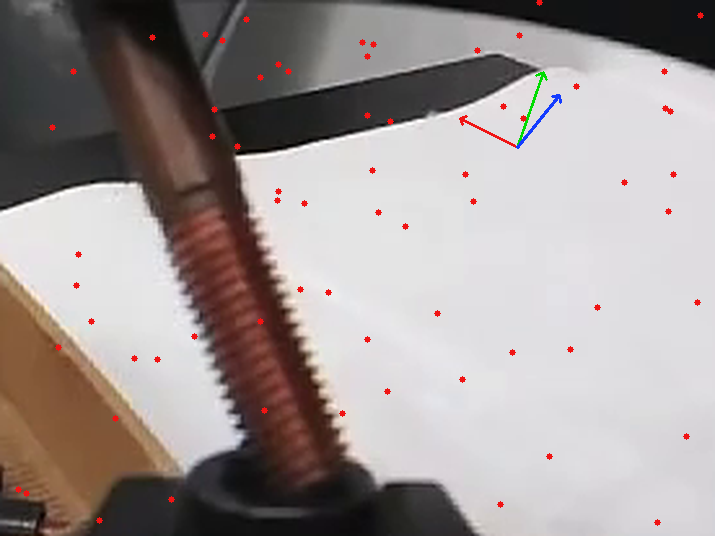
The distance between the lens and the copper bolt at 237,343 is 11 centimeters.
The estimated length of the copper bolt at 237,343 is 5 centimeters.
